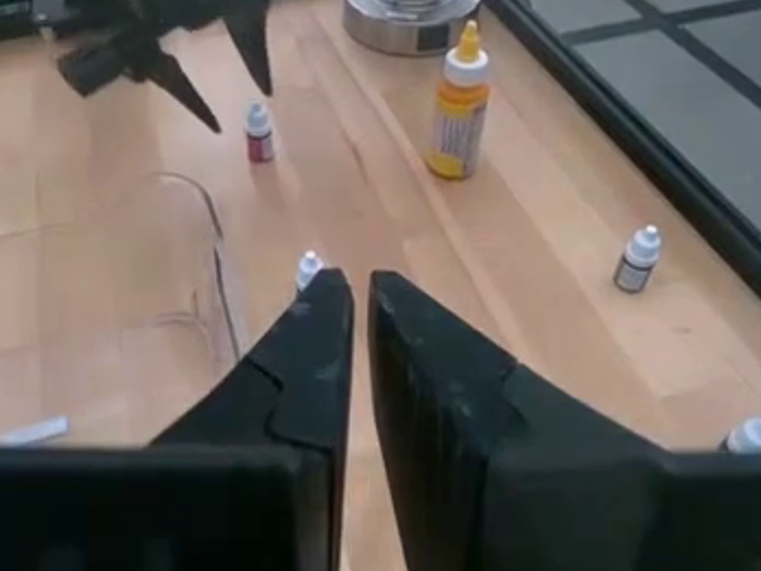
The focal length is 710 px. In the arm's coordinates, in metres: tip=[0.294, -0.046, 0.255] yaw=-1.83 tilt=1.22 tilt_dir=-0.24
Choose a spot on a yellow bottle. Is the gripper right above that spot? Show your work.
Yellow bottle: pixel (464, 90)
Where the gripper would land: below the image
Gap right in the image ≈ 0.087 m
Gap up in the image ≈ 0.322 m
Image right, in the arm's axes = (cos(yaw), sin(yaw)) = (cos(-1.83), sin(-1.83)) = (-0.256, -0.967)
Image up, in the arm's axes = (-sin(yaw), cos(yaw)) = (0.967, -0.256)
Move = gap right * image right + gap up * image up = 0.087 * (-0.256, -0.967) + 0.322 * (0.967, -0.256) = (0.289, -0.167) m
New position = tip + move = (0.294, -0.046) + (0.289, -0.167) = (0.583, -0.213) m
Distance to move = sqrt(0.289^2 + (-0.167)^2) = 0.334 m
Lined up (within 0.02 m)? 0.334 >= 0.02, so no
